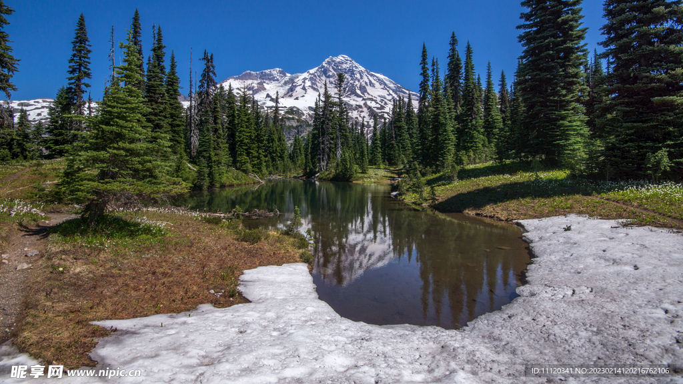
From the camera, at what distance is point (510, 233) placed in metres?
18.0

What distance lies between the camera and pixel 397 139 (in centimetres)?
7844

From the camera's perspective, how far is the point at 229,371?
4.82 metres

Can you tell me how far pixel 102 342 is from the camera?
5.44 meters

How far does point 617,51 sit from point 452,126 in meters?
26.8

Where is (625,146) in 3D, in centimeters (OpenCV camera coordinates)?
(1988, -319, 2028)

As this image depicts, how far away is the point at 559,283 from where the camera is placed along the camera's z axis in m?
9.34

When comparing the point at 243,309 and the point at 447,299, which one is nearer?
the point at 243,309

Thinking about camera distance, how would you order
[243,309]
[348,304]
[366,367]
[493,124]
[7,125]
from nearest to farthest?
[366,367] < [243,309] < [348,304] < [7,125] < [493,124]

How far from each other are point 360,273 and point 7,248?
40.5 feet

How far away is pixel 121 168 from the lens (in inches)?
449

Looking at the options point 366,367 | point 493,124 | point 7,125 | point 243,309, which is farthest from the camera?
point 493,124

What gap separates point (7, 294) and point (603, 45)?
3520 centimetres

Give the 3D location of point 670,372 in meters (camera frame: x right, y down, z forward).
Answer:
(5.28, 2.89, 4.66)

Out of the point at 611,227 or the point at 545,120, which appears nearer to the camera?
the point at 611,227

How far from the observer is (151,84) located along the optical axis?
39438 millimetres

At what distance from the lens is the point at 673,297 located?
6820 millimetres

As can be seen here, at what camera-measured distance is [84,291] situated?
7555 mm

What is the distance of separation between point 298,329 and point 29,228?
1264 centimetres

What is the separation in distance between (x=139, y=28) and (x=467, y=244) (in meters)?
50.9

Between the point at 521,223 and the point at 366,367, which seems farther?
the point at 521,223

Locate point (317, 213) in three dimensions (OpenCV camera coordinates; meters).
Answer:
(-2.22, 2.04, 27.27)

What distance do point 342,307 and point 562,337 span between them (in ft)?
18.5
